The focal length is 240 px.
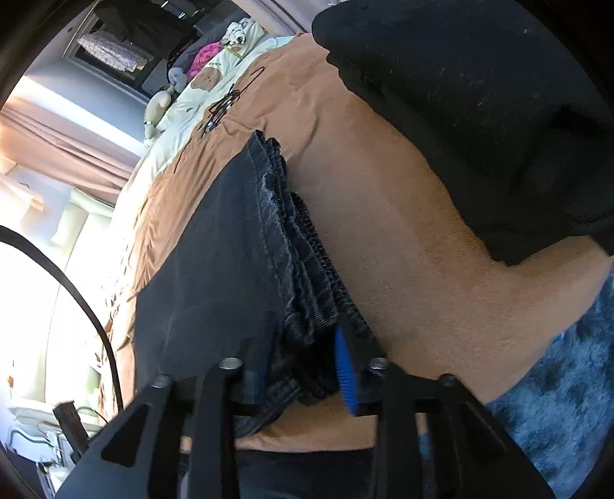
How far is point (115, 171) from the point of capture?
1218 millimetres

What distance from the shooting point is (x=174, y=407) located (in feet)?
0.192

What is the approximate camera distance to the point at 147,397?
5.6 cm

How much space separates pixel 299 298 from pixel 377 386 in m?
0.068

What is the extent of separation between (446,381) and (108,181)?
6.371 ft

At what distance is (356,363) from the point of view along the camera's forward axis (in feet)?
0.257

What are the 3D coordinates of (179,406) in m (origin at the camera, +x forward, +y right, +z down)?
(0.061, -0.041, 0.050)

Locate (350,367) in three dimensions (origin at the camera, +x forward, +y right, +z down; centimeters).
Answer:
(7.8, 1.7, 3.9)

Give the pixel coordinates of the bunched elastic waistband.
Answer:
[307, 268]

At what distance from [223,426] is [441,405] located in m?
0.062

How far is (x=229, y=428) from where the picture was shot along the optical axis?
1.96 inches

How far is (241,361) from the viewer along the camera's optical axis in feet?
0.254

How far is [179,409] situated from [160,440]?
2.0 cm

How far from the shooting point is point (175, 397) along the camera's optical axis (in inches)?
2.44

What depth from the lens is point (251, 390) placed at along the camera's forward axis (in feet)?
0.218
